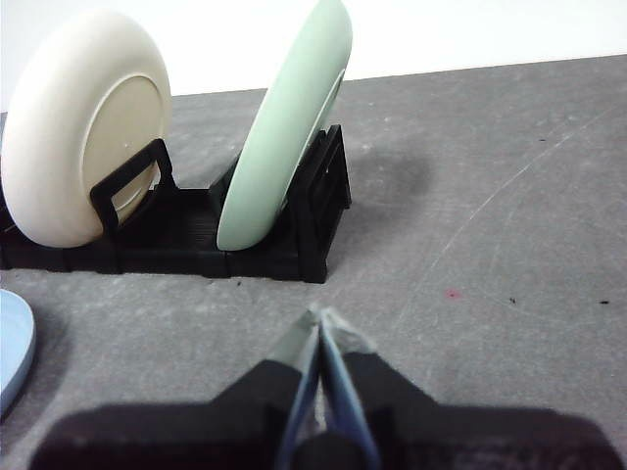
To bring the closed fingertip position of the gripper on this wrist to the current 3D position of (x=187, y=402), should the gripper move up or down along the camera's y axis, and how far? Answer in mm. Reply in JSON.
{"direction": "down", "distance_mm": 74}

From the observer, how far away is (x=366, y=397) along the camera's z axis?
0.08m

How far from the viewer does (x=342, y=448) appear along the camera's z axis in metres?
0.09

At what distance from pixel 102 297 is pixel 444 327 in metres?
0.27

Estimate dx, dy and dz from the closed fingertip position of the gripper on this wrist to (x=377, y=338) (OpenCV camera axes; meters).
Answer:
(0.036, 0.040, 0.145)

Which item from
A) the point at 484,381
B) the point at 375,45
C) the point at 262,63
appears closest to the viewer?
the point at 484,381

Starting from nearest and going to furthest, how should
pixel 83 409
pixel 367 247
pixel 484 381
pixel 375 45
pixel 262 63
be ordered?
pixel 484 381, pixel 83 409, pixel 367 247, pixel 375 45, pixel 262 63

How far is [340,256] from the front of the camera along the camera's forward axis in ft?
1.17

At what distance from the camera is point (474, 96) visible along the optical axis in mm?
599

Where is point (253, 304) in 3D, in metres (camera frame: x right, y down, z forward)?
(-0.050, 0.052, 0.324)

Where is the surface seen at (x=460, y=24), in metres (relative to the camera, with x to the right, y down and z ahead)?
(0.215, -0.323, 0.686)

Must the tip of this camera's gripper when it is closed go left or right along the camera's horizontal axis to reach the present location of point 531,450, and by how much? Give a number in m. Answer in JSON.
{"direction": "right", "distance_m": 0.025}

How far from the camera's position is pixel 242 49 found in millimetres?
773

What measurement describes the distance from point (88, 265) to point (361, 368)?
363mm

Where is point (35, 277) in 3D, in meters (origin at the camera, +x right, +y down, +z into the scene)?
(-0.254, 0.039, 0.395)

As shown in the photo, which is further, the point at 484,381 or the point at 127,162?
the point at 127,162

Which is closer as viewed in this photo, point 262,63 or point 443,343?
point 443,343

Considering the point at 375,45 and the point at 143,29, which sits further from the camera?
the point at 375,45

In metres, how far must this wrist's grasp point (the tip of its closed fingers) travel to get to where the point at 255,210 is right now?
0.15

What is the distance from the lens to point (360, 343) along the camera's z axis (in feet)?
0.34

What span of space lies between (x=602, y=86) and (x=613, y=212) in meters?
0.30

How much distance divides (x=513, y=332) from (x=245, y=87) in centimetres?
68.4

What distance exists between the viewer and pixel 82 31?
0.29m

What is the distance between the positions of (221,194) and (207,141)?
12.24 inches

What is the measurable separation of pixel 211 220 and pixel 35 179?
16.0 centimetres

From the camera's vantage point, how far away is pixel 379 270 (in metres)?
0.33

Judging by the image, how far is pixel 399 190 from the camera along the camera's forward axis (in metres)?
0.42
